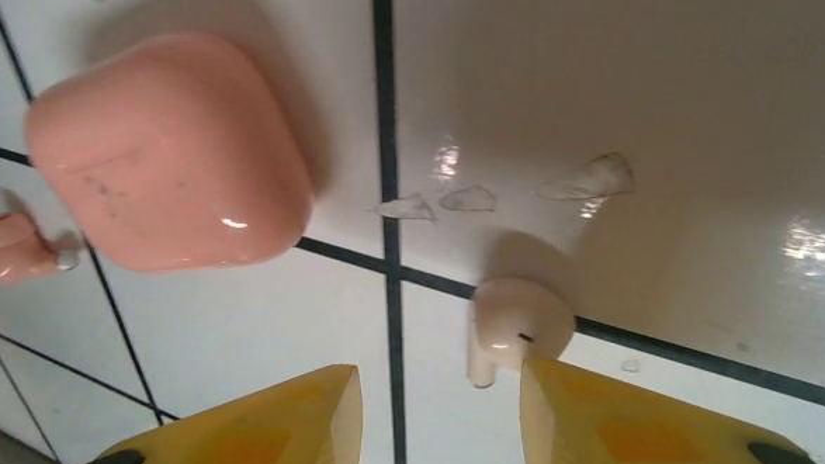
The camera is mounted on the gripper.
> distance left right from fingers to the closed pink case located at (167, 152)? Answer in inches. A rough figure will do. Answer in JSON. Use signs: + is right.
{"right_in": -2}
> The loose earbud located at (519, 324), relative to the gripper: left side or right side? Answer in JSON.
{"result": "right"}
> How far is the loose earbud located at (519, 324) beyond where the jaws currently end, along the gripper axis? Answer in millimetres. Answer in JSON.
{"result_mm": 8}
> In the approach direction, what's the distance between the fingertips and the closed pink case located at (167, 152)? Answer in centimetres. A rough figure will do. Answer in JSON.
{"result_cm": 2}
